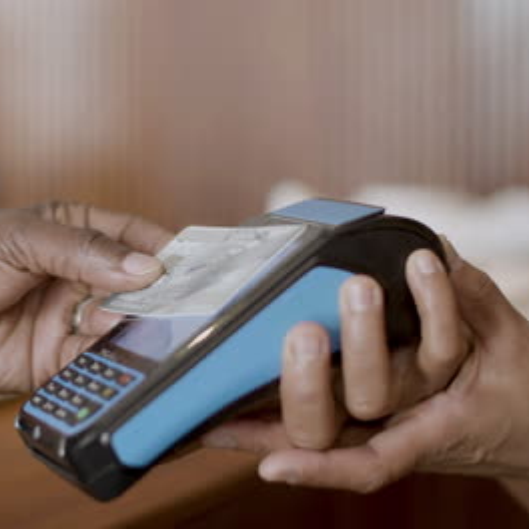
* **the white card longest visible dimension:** 3 in
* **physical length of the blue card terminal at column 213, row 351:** 6 in
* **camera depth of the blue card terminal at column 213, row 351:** 21 in
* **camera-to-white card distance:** 23 in
